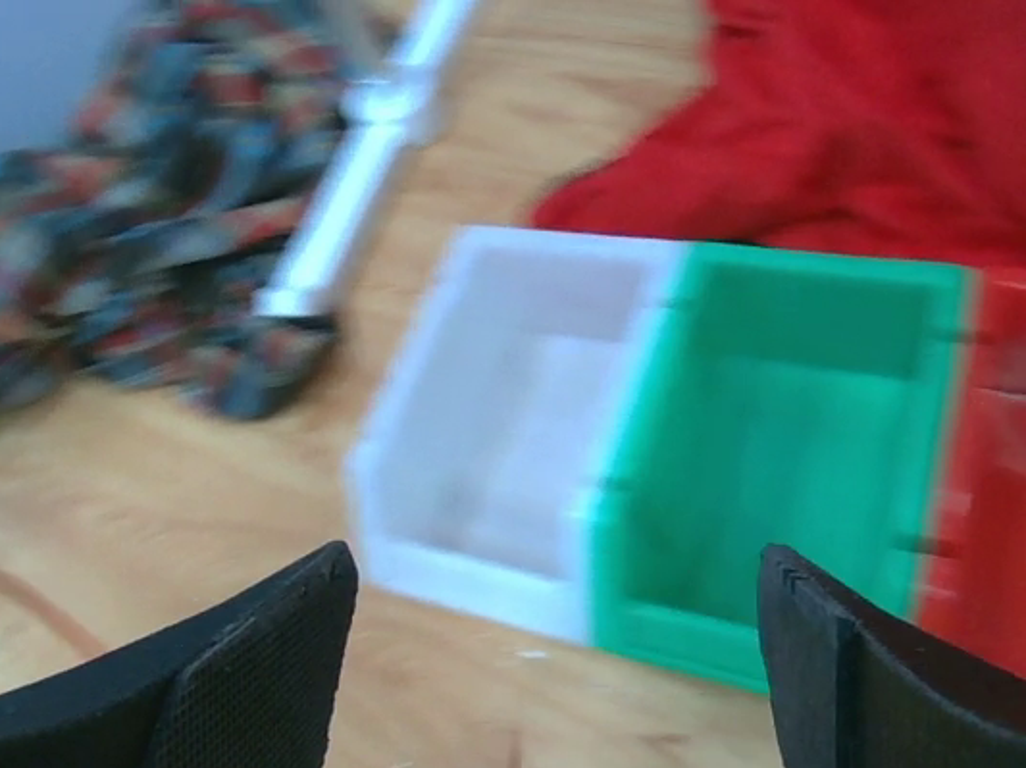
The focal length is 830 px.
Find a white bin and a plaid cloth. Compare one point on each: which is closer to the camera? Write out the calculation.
White bin: at (505, 399), depth ~ 46.2 cm
Plaid cloth: at (91, 251), depth ~ 52.1 cm
Depths: 46.2 < 52.1
Closer to the camera: white bin
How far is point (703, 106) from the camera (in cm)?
46.9
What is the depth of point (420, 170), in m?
0.572
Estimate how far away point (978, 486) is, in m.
0.368
